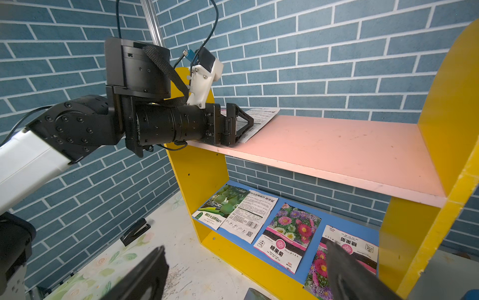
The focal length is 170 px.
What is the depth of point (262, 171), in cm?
80.4
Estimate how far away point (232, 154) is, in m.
0.302
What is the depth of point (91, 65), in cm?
59.4
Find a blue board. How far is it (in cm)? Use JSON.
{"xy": [358, 230], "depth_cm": 43.4}
